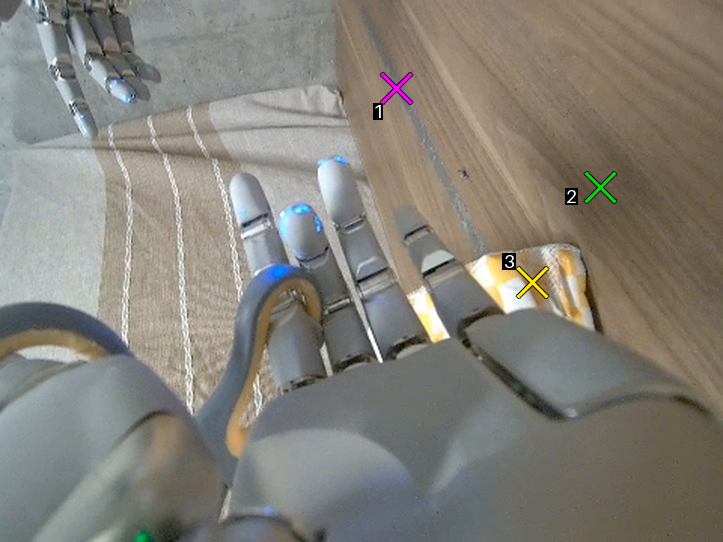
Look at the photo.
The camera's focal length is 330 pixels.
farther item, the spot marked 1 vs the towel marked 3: spot marked 1
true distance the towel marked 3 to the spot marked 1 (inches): 14.8
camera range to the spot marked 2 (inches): 9.0
